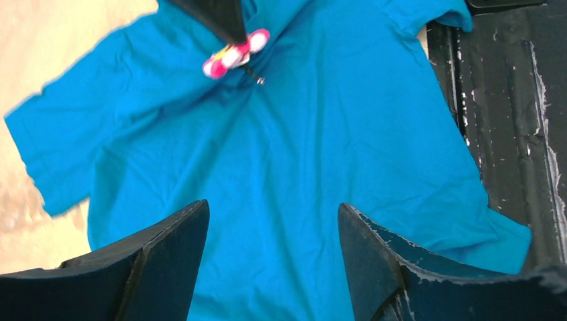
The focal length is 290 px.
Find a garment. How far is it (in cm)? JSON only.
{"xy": [148, 137], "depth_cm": 32.4}
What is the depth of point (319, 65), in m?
0.308
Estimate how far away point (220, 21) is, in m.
0.216
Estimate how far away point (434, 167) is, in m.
0.261
